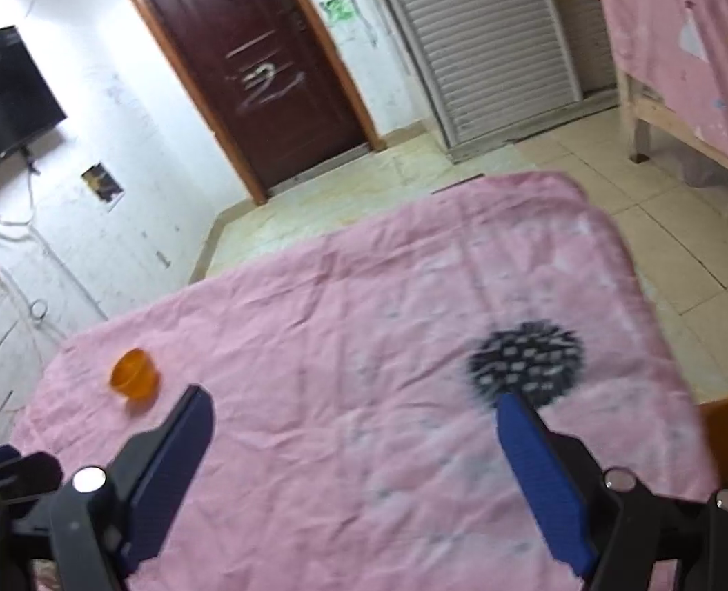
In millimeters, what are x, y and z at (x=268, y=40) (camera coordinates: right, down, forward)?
(-560, -1508, 2140)

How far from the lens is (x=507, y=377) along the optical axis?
0.18 meters

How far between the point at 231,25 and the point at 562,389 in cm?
264.2

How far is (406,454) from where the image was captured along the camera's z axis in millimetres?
173

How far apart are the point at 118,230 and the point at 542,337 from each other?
192.2 centimetres

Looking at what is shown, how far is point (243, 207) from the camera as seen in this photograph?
267.6cm

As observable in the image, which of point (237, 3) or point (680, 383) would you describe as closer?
point (680, 383)

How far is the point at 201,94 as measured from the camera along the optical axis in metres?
2.19

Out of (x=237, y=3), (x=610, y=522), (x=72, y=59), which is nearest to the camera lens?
(x=610, y=522)

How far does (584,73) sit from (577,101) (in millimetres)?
161

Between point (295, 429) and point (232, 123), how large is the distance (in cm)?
256.6

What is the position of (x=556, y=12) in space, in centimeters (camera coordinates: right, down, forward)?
(91.0, -131.3, 150.9)

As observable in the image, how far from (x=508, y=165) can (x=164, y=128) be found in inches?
78.97

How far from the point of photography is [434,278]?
24.9 centimetres

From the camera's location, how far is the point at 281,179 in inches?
104.32

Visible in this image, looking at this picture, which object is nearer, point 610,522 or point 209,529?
point 610,522

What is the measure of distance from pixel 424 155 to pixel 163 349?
2.11m

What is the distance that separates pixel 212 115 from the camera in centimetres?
228.1

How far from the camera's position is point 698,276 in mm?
950

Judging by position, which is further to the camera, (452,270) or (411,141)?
(411,141)

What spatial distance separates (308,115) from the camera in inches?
95.60

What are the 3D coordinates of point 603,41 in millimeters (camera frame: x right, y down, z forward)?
(1230, -1281, 1622)

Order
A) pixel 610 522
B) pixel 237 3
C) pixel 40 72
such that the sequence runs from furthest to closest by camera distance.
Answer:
pixel 237 3, pixel 40 72, pixel 610 522
